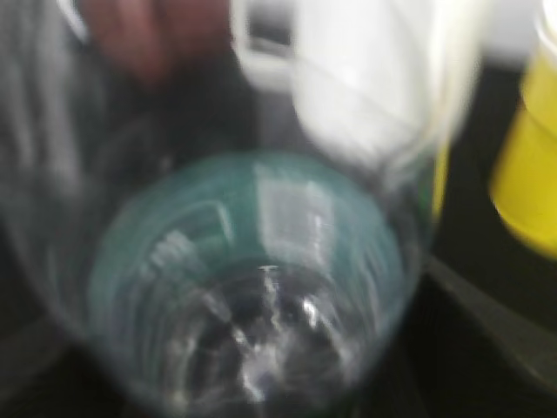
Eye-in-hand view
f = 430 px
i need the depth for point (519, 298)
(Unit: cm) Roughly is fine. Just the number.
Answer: 14
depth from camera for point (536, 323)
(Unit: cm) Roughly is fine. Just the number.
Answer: 13
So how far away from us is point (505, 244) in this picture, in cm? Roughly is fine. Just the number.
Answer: 15
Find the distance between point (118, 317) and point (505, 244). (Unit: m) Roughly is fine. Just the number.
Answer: 0.13
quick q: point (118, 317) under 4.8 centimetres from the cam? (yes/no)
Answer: no
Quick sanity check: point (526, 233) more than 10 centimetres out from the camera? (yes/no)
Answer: yes
